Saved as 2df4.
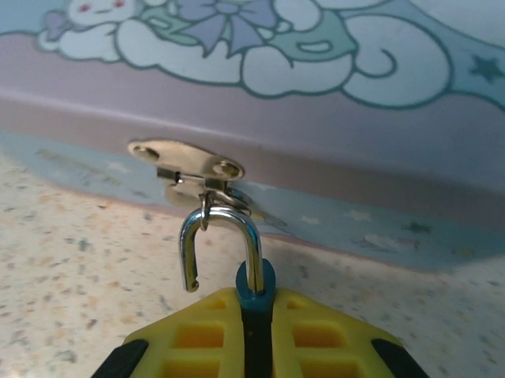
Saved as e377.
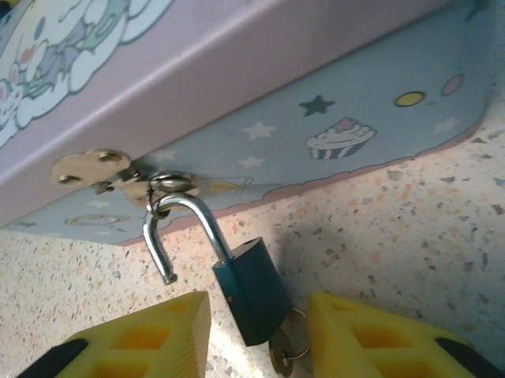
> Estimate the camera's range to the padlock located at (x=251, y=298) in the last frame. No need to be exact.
0.08 metres
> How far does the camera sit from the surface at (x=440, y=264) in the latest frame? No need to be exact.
0.08 metres
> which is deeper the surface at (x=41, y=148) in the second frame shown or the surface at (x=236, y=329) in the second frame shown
the surface at (x=236, y=329) in the second frame shown
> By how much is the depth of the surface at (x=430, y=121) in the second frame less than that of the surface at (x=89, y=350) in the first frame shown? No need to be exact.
0.03 metres
